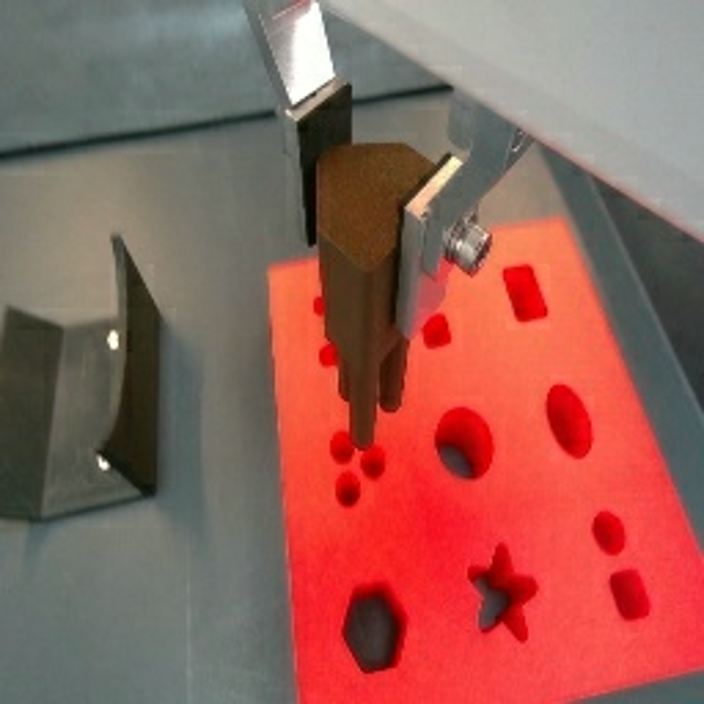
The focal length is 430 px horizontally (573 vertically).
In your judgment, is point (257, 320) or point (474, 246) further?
point (257, 320)

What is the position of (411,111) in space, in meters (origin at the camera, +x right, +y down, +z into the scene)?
(0.071, -0.192, 0.454)

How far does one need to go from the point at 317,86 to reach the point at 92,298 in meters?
0.317

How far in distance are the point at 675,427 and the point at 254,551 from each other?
317 millimetres

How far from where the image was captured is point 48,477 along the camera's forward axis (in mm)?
304

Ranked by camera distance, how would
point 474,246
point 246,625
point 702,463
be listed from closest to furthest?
point 474,246 → point 246,625 → point 702,463

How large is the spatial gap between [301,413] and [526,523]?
143mm

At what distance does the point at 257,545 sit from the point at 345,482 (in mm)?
78

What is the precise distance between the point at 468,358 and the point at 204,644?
220 millimetres

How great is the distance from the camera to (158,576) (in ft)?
0.934

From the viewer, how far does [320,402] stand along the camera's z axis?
0.908 feet

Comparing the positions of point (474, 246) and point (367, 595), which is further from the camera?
point (367, 595)

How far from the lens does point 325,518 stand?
24.9 cm

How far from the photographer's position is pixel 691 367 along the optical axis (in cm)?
32.9

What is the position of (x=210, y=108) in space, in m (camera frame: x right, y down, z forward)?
(-0.138, -0.188, 0.440)

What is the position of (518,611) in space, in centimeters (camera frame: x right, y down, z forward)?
(9.6, 10.7, 23.4)

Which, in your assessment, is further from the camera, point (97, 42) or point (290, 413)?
point (97, 42)

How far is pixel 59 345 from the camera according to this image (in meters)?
0.342

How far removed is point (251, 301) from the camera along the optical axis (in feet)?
1.201

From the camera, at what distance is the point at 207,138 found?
44.0 cm

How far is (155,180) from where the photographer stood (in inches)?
16.48

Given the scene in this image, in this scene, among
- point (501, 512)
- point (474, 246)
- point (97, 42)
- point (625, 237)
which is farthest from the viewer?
point (97, 42)

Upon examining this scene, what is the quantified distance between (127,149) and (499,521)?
1.408 ft
